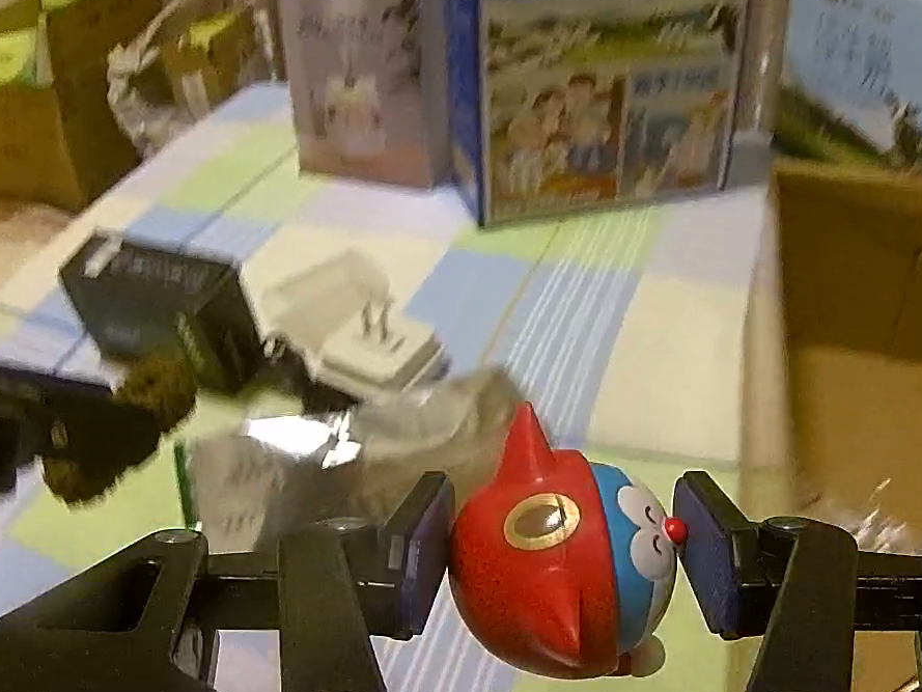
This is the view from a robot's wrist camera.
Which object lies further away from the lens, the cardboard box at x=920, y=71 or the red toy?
The cardboard box is deeper.
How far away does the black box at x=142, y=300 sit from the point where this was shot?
It's 41.0 centimeters away.
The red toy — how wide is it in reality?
That'd be about 3.7 centimeters.
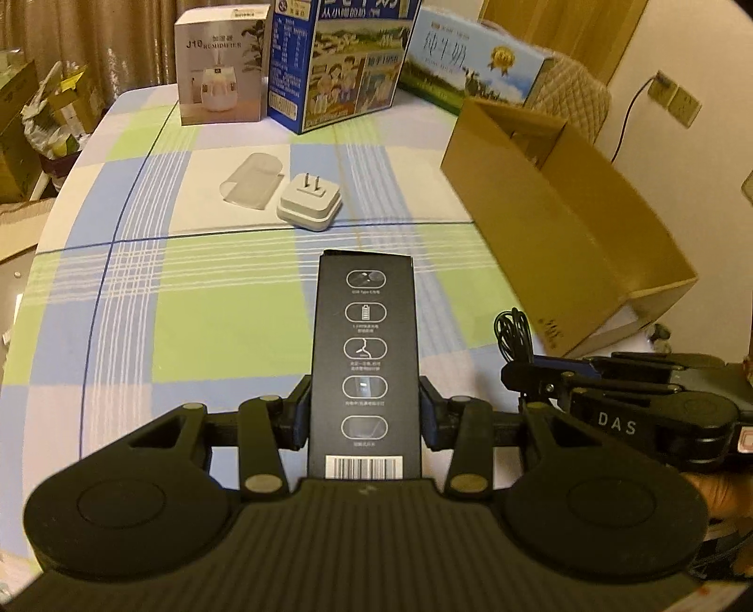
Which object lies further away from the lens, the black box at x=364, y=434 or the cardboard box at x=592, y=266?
The cardboard box is deeper.
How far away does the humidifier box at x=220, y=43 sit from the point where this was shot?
It's 36.7 centimeters away.
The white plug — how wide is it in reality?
That'd be about 6.5 centimeters.
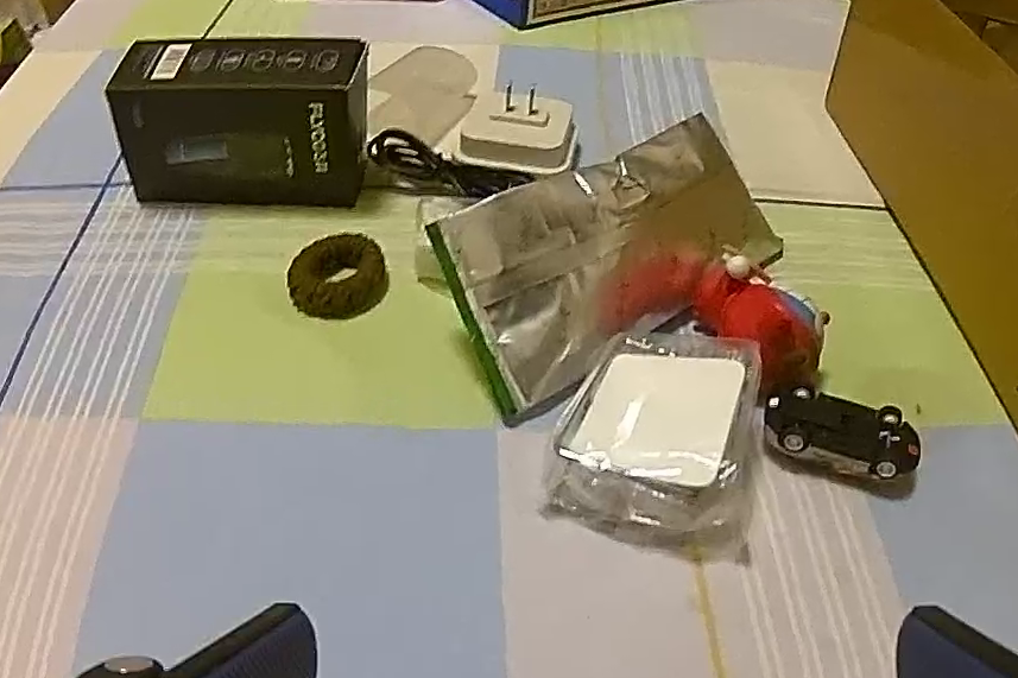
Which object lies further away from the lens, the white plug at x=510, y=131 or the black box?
The white plug is deeper.
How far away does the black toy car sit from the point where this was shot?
It's 34.5 centimeters away.
